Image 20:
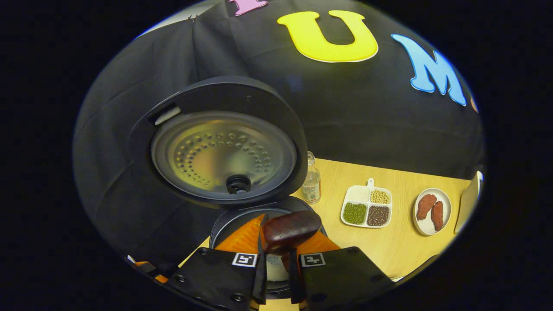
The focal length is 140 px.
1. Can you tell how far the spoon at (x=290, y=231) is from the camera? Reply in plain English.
The spoon at (x=290, y=231) is at a depth of 7.3 cm.
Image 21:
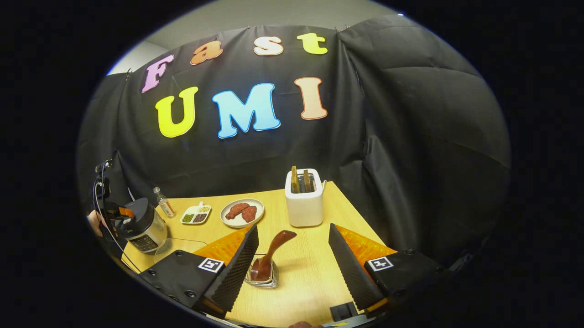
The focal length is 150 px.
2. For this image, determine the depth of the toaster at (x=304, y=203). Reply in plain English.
The camera depth at the toaster at (x=304, y=203) is 44.2 cm.
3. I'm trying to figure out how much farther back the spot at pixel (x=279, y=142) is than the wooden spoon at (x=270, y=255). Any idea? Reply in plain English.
Subtracting the depth of the wooden spoon at (x=270, y=255) from that of the spot at pixel (x=279, y=142) gives 54.7 cm.
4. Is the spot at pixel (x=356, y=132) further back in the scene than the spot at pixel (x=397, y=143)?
Yep
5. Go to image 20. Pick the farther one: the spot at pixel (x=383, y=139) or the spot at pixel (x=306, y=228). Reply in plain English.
As for the spot at pixel (x=383, y=139) and the spot at pixel (x=306, y=228), the farther away is the spot at pixel (x=383, y=139).
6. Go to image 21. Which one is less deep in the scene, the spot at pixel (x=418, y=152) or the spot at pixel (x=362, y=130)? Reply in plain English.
When the spot at pixel (x=418, y=152) and the spot at pixel (x=362, y=130) are compared by distance to the camera, the closer is the spot at pixel (x=418, y=152).
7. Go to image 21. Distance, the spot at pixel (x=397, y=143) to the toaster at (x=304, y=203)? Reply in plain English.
Going straight from the spot at pixel (x=397, y=143) to the toaster at (x=304, y=203) covers 64.9 cm.
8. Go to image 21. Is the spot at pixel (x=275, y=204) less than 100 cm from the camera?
Yep
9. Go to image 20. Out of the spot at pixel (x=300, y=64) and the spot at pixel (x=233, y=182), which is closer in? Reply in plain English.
Weighing the spot at pixel (x=300, y=64) against the spot at pixel (x=233, y=182) for camera distance, the nearer is the spot at pixel (x=233, y=182).
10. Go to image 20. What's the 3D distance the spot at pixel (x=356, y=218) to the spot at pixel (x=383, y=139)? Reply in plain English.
A string stretched from the spot at pixel (x=356, y=218) to the spot at pixel (x=383, y=139) would measure 33.3 cm.
